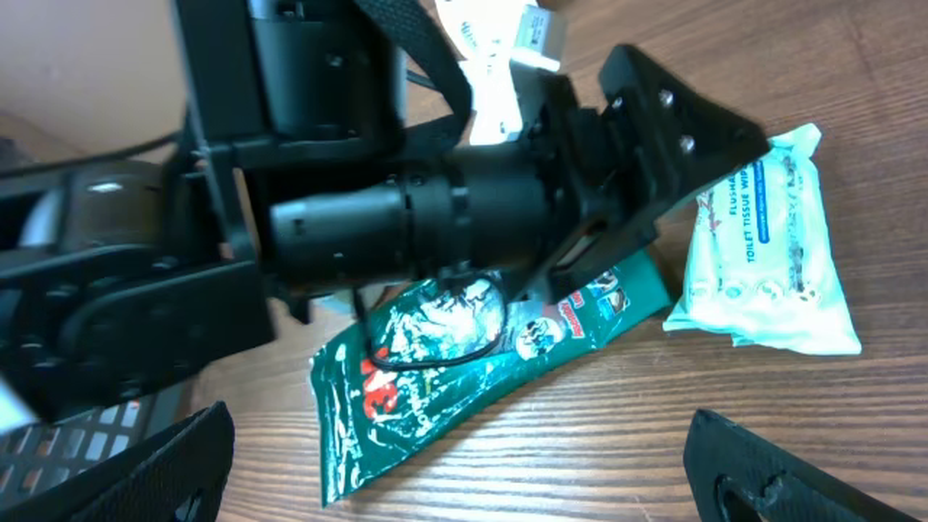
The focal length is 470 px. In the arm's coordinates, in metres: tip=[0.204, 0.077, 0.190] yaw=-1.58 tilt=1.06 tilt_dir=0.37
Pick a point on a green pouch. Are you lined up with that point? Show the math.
Green pouch: at (387, 411)
Going straight down, the gripper lands at: (675, 489)
Offset right in the picture ≈ -0.188 m
Offset up in the picture ≈ 0.056 m
Picture right, in the arm's axes = (cos(yaw), sin(yaw)) = (cos(-1.58), sin(-1.58)) = (-0.009, -1.000)
Picture up, in the arm's axes = (-sin(yaw), cos(yaw)) = (1.000, -0.009)
Move = offset right × picture right + offset up × picture up = -0.188 × (-0.009, -1.000) + 0.056 × (1.000, -0.009) = (0.058, 0.187) m
Goal = tip + move = (0.204, 0.077) + (0.058, 0.187) = (0.262, 0.264) m
Length of the move = √(0.058² + 0.187²) = 0.196 m
Lined up (within 0.02 m)? 0.196 ≥ 0.02, so no
